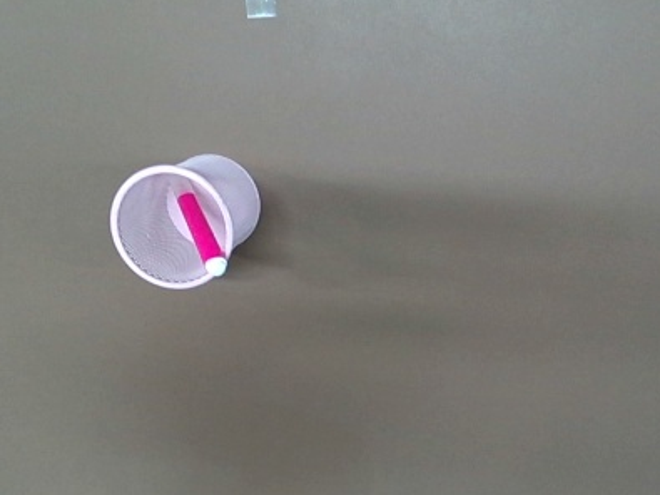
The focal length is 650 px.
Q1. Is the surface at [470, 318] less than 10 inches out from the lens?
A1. no

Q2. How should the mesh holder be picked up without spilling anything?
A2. Grip its side gently and keep it upright.

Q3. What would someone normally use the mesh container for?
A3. It is normally used to keep pens and other stationery tidy on a desk.

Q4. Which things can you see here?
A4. There is a pale pink mesh holder with a bright pink marker-like item in it, and a small shiny pale patch at the top edge, on a grey-brown surface.

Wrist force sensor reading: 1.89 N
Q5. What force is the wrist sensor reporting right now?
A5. The wrist sensor is reporting a force of 1.89 N.

